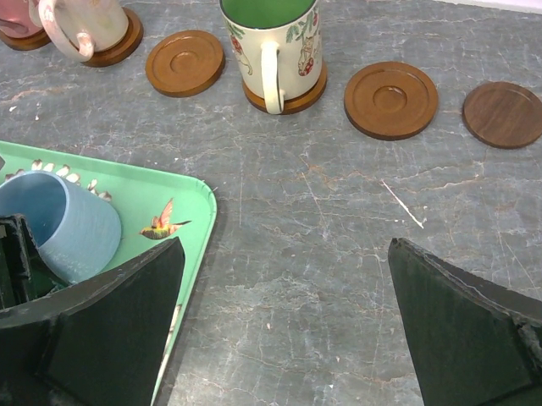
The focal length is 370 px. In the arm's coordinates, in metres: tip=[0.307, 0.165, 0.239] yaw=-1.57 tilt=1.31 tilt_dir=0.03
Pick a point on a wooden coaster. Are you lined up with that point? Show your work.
Wooden coaster: pixel (503, 109)
Going straight down, the gripper lands at: (313, 317)
Offset right in the picture ~ 0.225 m
Offset up in the picture ~ 0.227 m
Picture right, in the arm's axes = (cos(yaw), sin(yaw)) = (cos(-1.57), sin(-1.57)) = (0.001, -1.000)
Picture up, in the arm's axes = (-sin(yaw), cos(yaw)) = (1.000, 0.001)
Move = offset right * picture right + offset up * picture up = 0.225 * (0.001, -1.000) + 0.227 * (1.000, 0.001) = (0.227, -0.225) m
Target = tip + move = (0.307, 0.165) + (0.227, -0.225) = (0.534, -0.060) m
Distance to move = sqrt(0.227**2 + (-0.225)**2) = 0.320 m
Lined up (within 0.02 m)? 0.320 >= 0.02, so no
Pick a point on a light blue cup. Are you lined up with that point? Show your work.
Light blue cup: pixel (72, 219)
Going straight down, the gripper lands at: (313, 317)
Offset right in the picture ~ -0.220 m
Offset up in the picture ~ 0.081 m
Picture right, in the arm's axes = (cos(yaw), sin(yaw)) = (cos(-1.57), sin(-1.57)) = (0.001, -1.000)
Picture up, in the arm's axes = (-sin(yaw), cos(yaw)) = (1.000, 0.001)
Move = offset right * picture right + offset up * picture up = -0.220 * (0.001, -1.000) + 0.081 * (1.000, 0.001) = (0.081, 0.220) m
Target = tip + move = (0.307, 0.165) + (0.081, 0.220) = (0.388, 0.385) m
Distance to move = sqrt(0.081**2 + 0.220**2) = 0.234 m
Lined up (within 0.02 m)? 0.234 >= 0.02, so no
